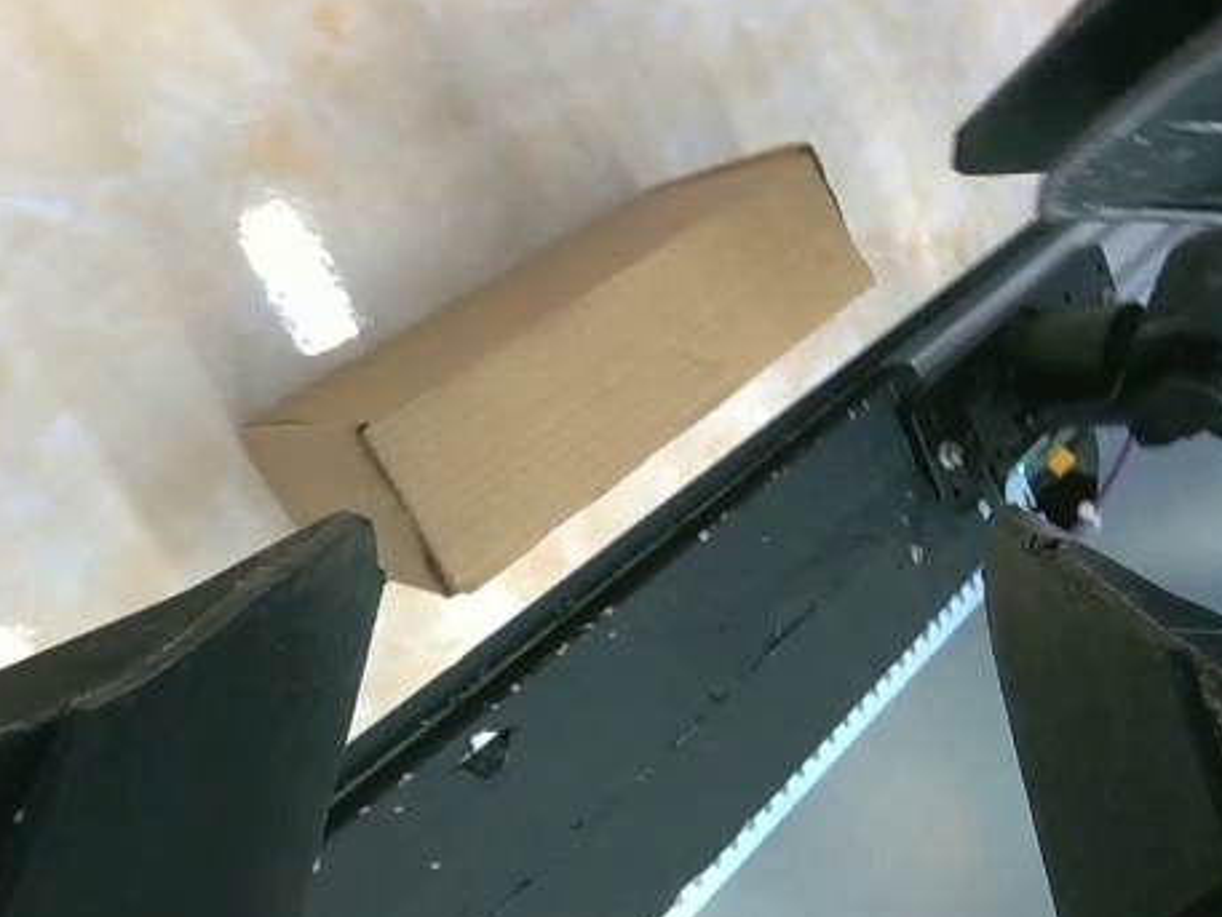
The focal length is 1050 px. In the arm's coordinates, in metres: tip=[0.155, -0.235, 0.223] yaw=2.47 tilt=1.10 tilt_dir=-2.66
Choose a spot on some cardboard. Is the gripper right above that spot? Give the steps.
Cardboard: pixel (479, 426)
Going straight down, the gripper lands at: (245, 511)
Offset right in the image ≈ 0.031 m
Offset up in the image ≈ 0.023 m
Image right, in the arm's axes = (cos(yaw), sin(yaw)) = (cos(2.47), sin(2.47)) = (-0.783, 0.622)
Image up, in the arm's axes = (-sin(yaw), cos(yaw)) = (-0.622, -0.783)
Move = offset right × image right + offset up × image up = 0.031 × (-0.783, 0.622) + 0.023 × (-0.622, -0.783) = (-0.039, 0.001) m
Goal = tip + move = (0.155, -0.235) + (-0.039, 0.001) = (0.116, -0.234) m
Distance to move = √((-0.039)² + 0.001²) = 0.039 m
Lined up (within 0.02 m)? 0.039 ≥ 0.02, so no
